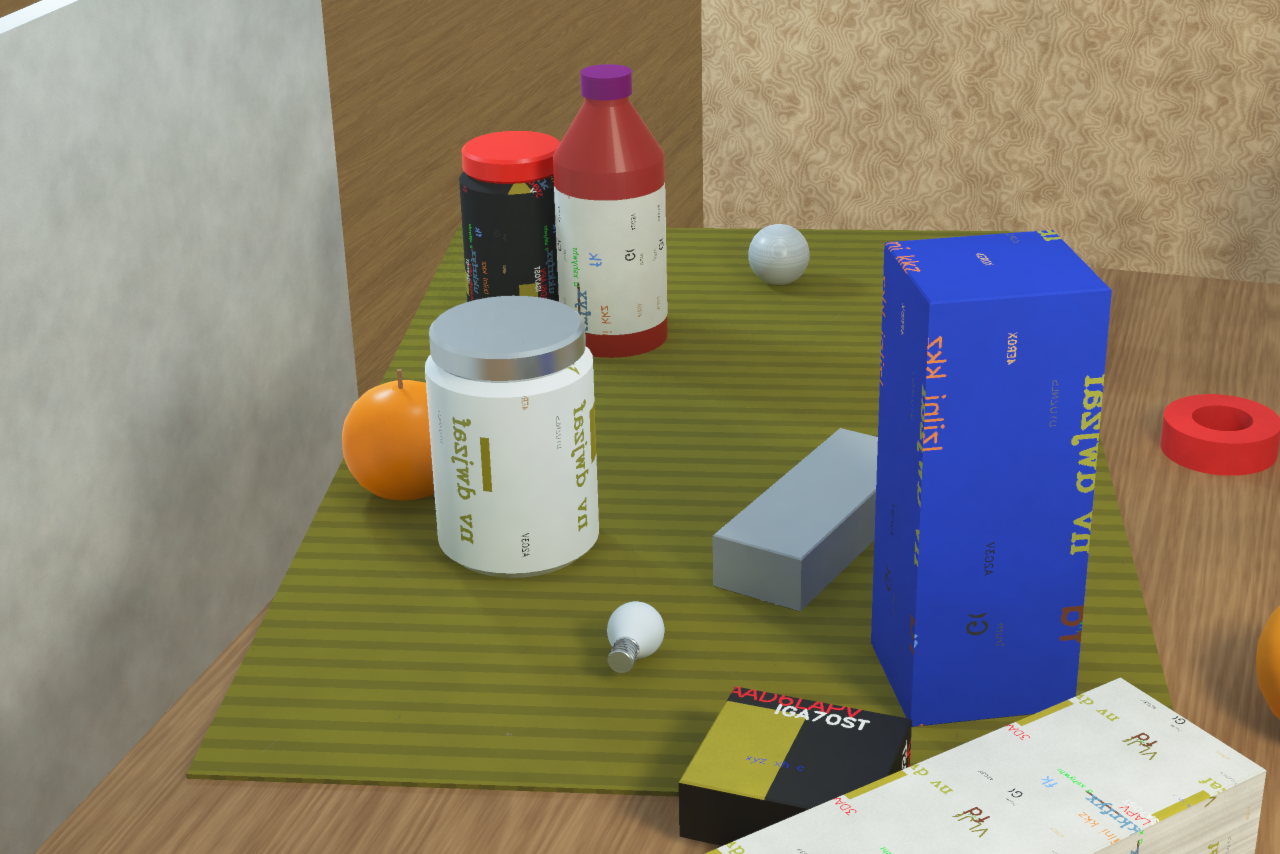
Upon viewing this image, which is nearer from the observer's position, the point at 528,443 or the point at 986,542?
the point at 986,542

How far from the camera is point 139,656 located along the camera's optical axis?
1.281m

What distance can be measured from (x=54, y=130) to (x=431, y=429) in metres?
0.340

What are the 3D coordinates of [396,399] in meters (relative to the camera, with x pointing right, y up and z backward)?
(-0.124, 0.014, -1.005)

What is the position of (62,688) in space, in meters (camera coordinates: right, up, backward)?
(-0.351, -0.159, -1.198)

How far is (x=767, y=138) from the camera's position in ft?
5.285

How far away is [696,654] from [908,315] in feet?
0.657

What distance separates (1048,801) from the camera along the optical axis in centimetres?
67.3

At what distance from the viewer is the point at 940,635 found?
81.7 centimetres

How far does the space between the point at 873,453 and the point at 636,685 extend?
0.207 meters

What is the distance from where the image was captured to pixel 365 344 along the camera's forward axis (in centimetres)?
321.3

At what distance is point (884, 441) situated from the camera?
83.9 centimetres

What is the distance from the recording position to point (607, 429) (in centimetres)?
110.2

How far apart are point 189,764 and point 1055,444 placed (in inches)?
15.05

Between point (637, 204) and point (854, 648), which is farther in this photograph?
point (637, 204)

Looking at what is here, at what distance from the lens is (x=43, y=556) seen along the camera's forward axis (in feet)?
3.813

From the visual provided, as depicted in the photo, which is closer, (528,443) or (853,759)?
(853,759)

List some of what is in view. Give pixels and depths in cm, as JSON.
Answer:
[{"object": "ball", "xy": [778, 254], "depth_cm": 126.5}, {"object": "block", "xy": [802, 525], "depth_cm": 93.8}]
